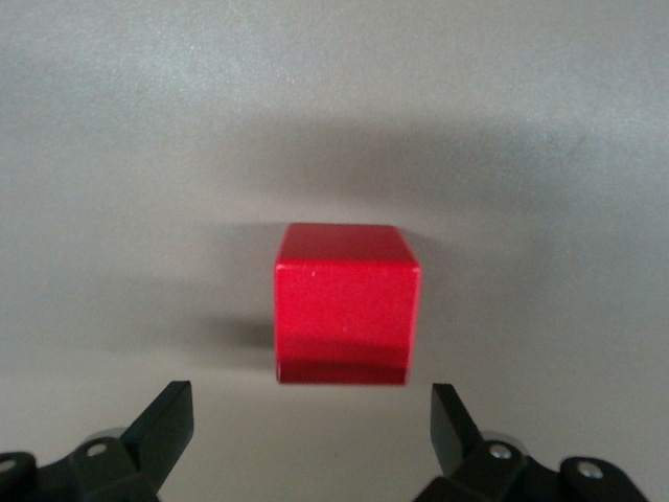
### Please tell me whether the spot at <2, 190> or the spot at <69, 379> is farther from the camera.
the spot at <69, 379>

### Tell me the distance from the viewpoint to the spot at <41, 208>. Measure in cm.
18 cm

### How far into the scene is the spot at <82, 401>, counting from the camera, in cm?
21 cm

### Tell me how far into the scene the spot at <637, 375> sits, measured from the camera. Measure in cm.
21 cm

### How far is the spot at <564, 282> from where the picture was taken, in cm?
19 cm

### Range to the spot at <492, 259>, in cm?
19 cm

